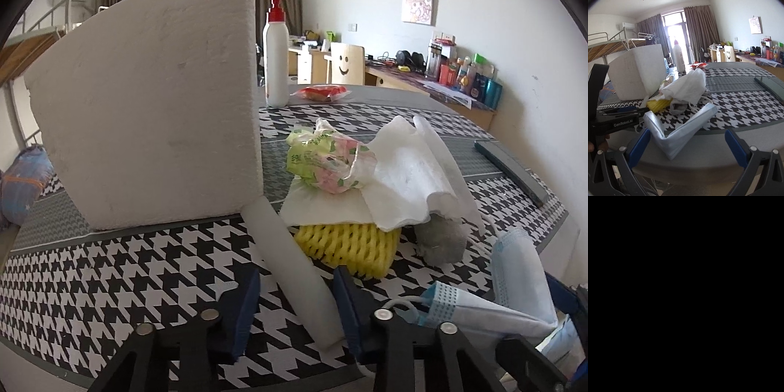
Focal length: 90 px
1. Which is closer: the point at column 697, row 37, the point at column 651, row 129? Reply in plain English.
Comparing the point at column 697, row 37 with the point at column 651, row 129, the nearer to the camera is the point at column 651, row 129.
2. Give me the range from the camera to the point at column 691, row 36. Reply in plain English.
The point at column 691, row 36 has a depth from the camera of 310.6 centimetres.
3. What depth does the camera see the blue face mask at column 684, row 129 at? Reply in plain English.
The blue face mask at column 684, row 129 lies at roughly 9.6 centimetres from the camera.
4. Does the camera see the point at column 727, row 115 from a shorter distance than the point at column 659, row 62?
yes
